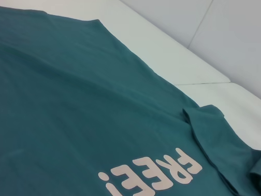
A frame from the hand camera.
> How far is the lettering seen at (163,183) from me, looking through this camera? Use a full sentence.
The lettering seen at (163,183) is at a depth of 37.8 centimeters.
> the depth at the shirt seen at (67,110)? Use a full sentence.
The distance between the camera and the shirt seen at (67,110) comes out to 42.4 centimeters.
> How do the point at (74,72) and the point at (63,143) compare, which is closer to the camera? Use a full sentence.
In this photo, of the point at (74,72) and the point at (63,143), the one closer to the camera is the point at (63,143).
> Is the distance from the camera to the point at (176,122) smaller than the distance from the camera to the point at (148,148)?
No
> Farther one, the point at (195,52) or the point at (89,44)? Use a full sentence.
From the camera's viewpoint, the farther of the point at (195,52) and the point at (89,44) is the point at (195,52).
